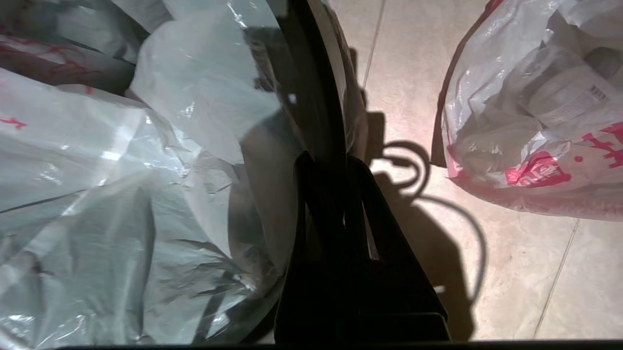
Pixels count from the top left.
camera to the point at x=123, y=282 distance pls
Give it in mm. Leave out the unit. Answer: 187
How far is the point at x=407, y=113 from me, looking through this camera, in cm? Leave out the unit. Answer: 39.4
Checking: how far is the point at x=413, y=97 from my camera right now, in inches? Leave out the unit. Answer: 15.4
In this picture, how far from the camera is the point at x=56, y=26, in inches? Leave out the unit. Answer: 7.8
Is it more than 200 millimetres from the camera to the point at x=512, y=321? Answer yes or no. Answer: Yes.
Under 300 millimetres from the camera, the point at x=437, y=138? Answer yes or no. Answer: No.
